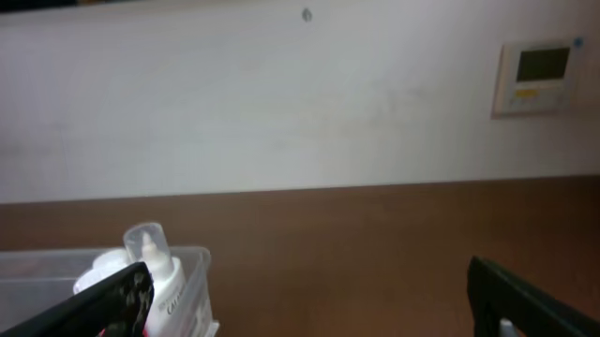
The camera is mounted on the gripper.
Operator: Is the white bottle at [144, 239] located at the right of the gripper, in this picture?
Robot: No
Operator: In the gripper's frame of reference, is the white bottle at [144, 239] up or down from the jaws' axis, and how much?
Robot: Down by 8.9 cm
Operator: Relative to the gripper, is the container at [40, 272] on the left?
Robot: Yes
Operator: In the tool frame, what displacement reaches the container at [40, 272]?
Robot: Left by 26.8 cm, down by 15.9 cm, forward by 16.6 cm
